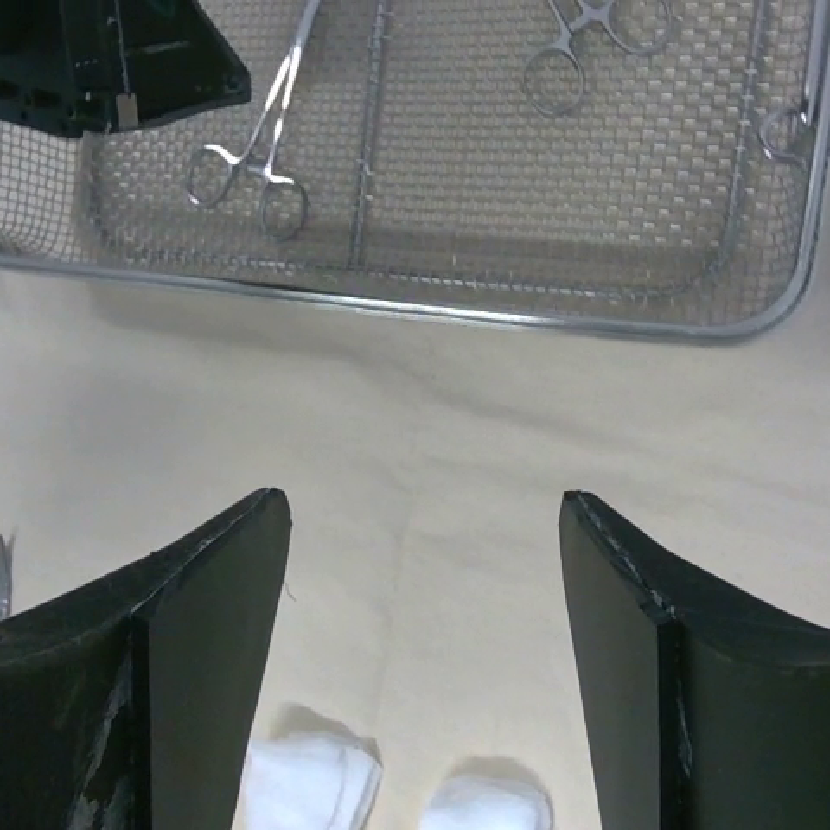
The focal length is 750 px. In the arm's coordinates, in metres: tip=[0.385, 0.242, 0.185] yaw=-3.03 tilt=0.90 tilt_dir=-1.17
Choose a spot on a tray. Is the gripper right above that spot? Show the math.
Tray: pixel (614, 217)
Going straight down, the gripper lands at: (576, 448)
Offset right in the picture ~ 0.015 m
Offset up in the picture ~ 0.093 m
Picture right, in the arm's axes = (cos(yaw), sin(yaw)) = (cos(-3.03), sin(-3.03)) = (-0.994, -0.111)
Picture up, in the arm's axes = (-sin(yaw), cos(yaw)) = (0.111, -0.994)
Move = offset right * picture right + offset up * picture up = 0.015 * (-0.994, -0.111) + 0.093 * (0.111, -0.994) = (-0.005, -0.094) m
New position = tip + move = (0.385, 0.242) + (-0.005, -0.094) = (0.380, 0.148) m
Length of the move = sqrt((-0.005)**2 + (-0.094)**2) = 0.094 m
Lined up (within 0.02 m)? 0.094 >= 0.02, so no
